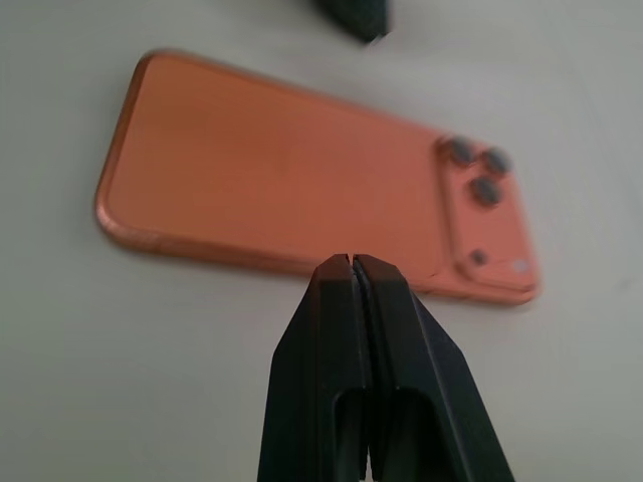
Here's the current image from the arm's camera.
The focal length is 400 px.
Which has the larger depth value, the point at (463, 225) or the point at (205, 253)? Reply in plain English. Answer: The point at (463, 225) is farther.
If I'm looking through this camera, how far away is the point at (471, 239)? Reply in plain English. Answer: Roughly 16.9 cm from the viewpoint.
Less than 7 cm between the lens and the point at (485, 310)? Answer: nope
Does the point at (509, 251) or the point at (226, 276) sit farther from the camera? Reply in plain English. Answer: My answer is the point at (509, 251).
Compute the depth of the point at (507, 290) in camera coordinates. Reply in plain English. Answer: Around 16.9 cm.
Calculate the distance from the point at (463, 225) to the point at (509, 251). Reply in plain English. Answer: Somewhere around 2.6 cm.
